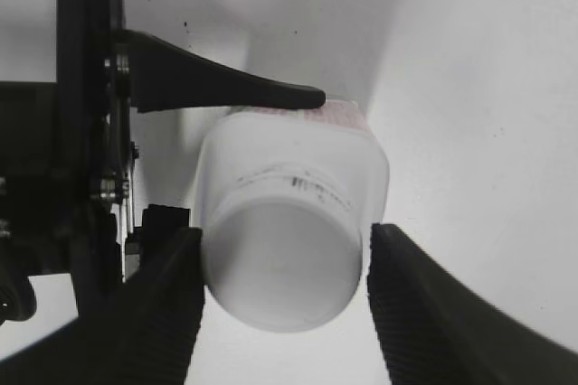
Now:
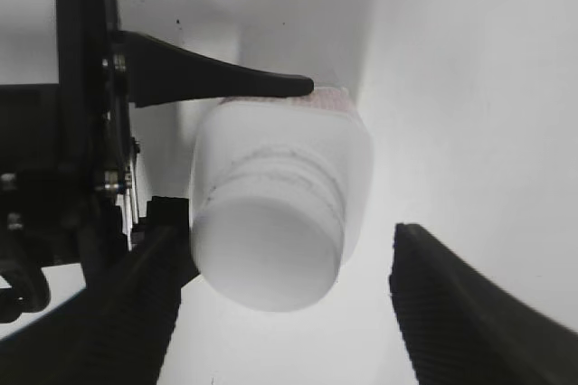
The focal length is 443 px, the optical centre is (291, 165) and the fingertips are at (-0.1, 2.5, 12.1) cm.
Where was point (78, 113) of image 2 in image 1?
[75, 115]
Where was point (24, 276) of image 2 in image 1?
[9, 282]
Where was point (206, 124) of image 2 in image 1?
[212, 135]
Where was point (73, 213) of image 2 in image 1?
[66, 222]
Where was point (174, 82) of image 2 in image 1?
[178, 89]
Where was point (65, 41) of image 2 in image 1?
[64, 39]
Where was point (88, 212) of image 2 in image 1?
[82, 222]
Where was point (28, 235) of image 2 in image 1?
[16, 243]
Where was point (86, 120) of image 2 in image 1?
[83, 123]
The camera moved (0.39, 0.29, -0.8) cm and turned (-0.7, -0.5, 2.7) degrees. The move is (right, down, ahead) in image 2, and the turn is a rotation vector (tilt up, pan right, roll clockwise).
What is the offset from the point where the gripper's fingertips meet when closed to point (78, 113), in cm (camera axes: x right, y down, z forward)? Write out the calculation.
Match in image 1: (75, 115)
Lens distortion: small
With the camera's turn undone = (75, 115) rotated by (0.7, 0.5, -2.7) degrees = (77, 120)
Parallax in y = 120 − 113 = 7 px, too small to triangulate
Estimated depth ≈ 14.2 cm
Right of the camera = (x − centre x) × depth ÷ focal length = (78 − 291) × 14.2 ÷ 443 = -6.8 cm
Down from the camera = (y − centre y) × depth ÷ focal length = (113 − 165) × 14.2 ÷ 443 = -1.7 cm
From the fingertips = (right, down, depth) − fingertips = (-6.8, -1.7, 14.2) − (-0.1, 2.5, 12.1) = (-6.7, -4.2, 2.1) cm
If I closed now, would that point be between the fingertips? no
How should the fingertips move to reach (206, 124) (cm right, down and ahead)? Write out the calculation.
Match in image 1: (212, 135)
Lens distortion: small
With the camera's turn undone = (212, 135) rotated by (0.7, 0.5, -2.7) degrees = (214, 133)
Parallax in y = 133 − 124 = 9 px, too small to triangulate
Estimated depth ≈ 13.7 cm
Right of the camera = (x − centre x) × depth ÷ focal length = (206 − 291) × 13.7 ÷ 443 = -2.6 cm
Down from the camera = (y − centre y) × depth ÷ focal length = (124 − 165) × 13.7 ÷ 443 = -1.3 cm
From the fingertips = (right, down, depth) − fingertips = (-2.6, -1.3, 13.7) − (-0.1, 2.5, 12.1) = (-2.5, -3.8, 1.6) cm
If I closed now, would that point be between the fingertips? no
